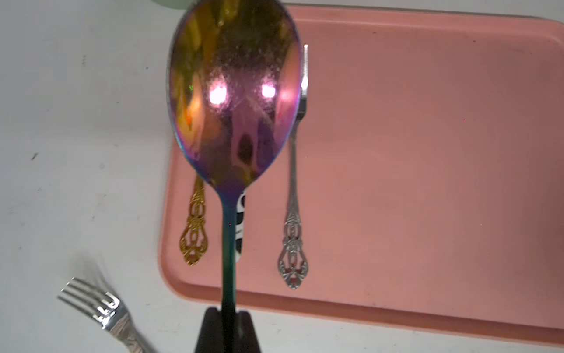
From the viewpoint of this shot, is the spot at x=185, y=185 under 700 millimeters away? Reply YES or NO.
YES
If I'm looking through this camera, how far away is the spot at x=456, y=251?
Maybe 29.3 centimeters.
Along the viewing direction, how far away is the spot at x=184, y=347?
It's roughly 25.4 centimeters from the lens.
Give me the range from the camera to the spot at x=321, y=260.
About 27.7 centimeters from the camera.
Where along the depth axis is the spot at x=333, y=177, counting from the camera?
Estimated at 28.7 centimeters.
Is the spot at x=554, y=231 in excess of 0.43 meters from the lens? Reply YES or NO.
NO
